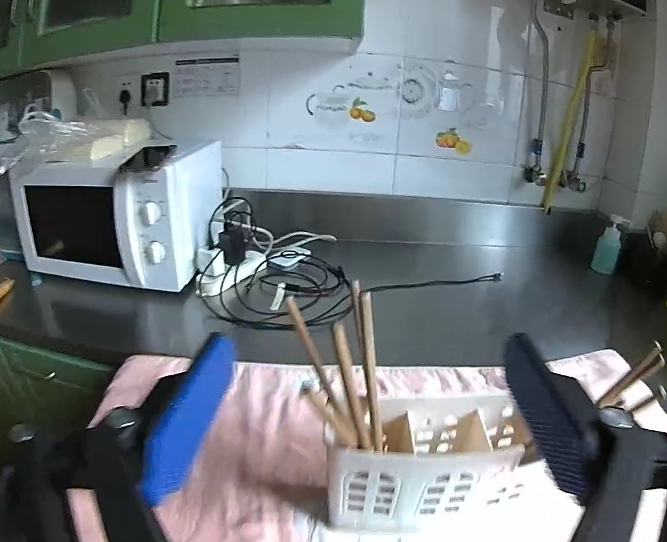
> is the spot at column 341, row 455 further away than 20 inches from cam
no
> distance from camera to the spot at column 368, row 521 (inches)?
11.8
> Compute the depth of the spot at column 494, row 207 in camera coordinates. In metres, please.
0.988
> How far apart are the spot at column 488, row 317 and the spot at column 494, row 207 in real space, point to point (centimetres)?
41.4
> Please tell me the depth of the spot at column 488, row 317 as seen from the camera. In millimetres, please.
701
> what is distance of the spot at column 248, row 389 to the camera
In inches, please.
19.4
